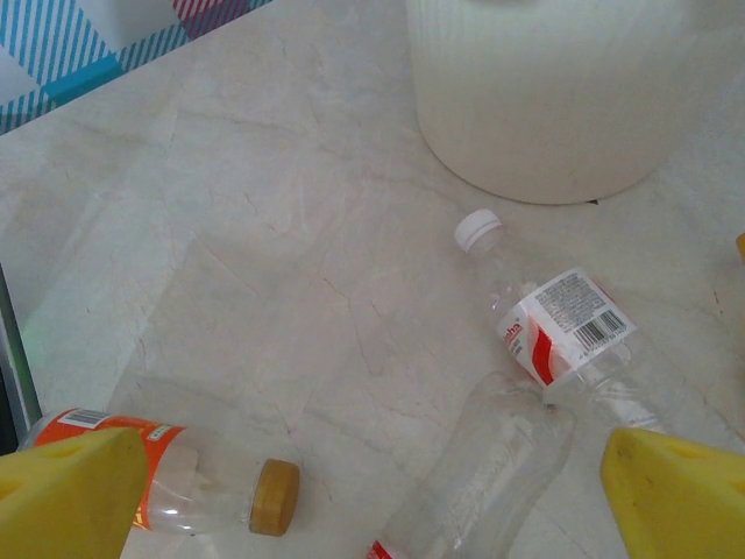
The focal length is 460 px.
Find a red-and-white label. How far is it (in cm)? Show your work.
Position in the image: (567, 320)
Edges: (515, 357), (606, 296)
Apparent size = √((606 - 515)² + (357 - 296)²) = 110 px
Physical size ≈ 6.3 cm
Depth = focal length × physical size / apparent size = 460 × 6.3 / 110 = 26.3 cm
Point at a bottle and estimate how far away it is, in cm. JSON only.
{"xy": [205, 486], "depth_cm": 27.7}
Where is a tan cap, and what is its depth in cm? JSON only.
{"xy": [275, 495], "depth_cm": 25.3}
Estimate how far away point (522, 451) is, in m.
0.287
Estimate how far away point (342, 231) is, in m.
0.371
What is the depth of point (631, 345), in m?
0.248
